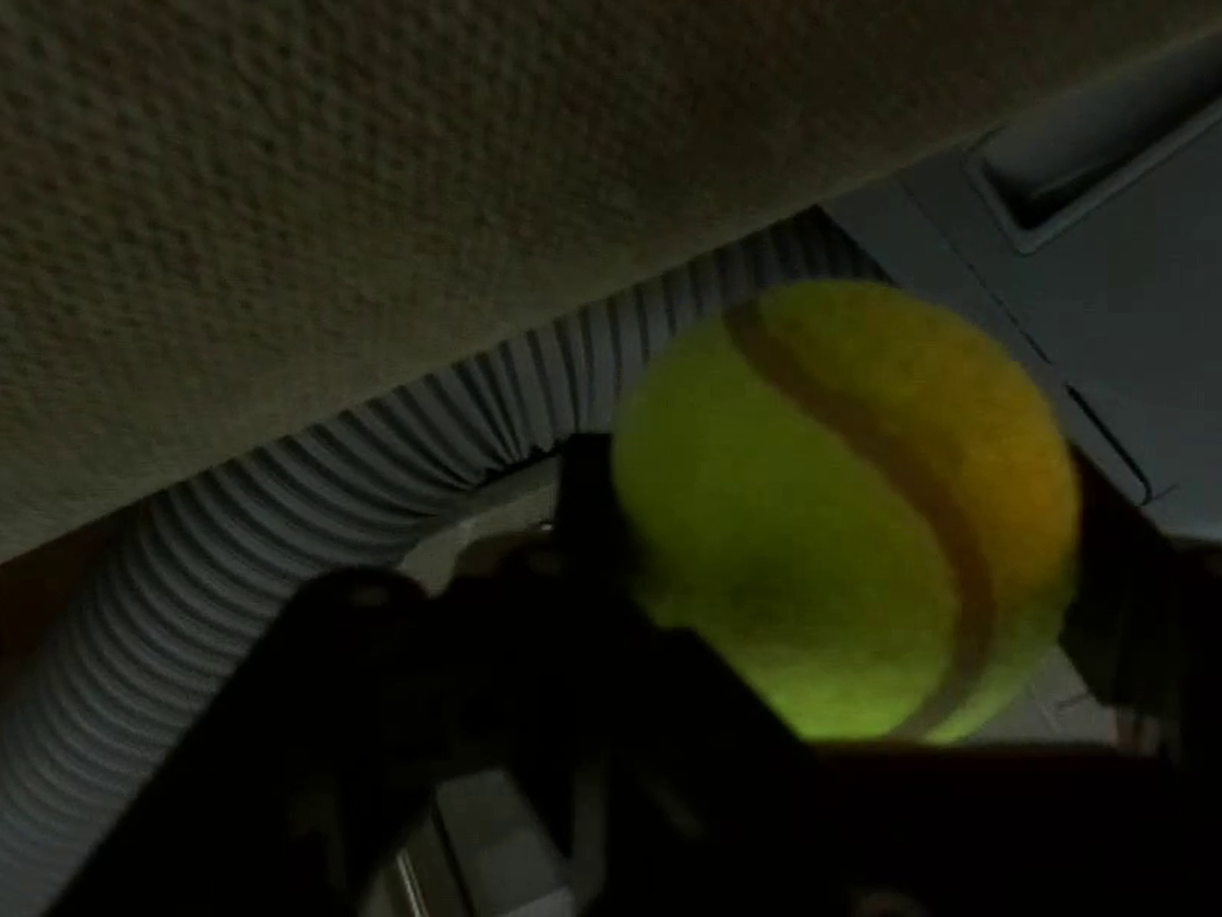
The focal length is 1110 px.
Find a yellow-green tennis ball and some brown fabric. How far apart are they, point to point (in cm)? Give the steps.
Yellow-green tennis ball: at (845, 476), depth: about 12.9 cm
Brown fabric: at (153, 126), depth: about 11.4 cm
Difference in the image plane: about 8.3 cm
Depth difference = 12.9 - 11.4 = 1.5 cm
Total distance = sqrt(difference in the image plane^2 + depth difference^2) = sqrt(8.3^2 + 1.5^2) = 8.4 cm
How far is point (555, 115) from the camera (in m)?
0.14
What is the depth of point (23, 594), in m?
0.78
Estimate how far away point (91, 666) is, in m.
0.55
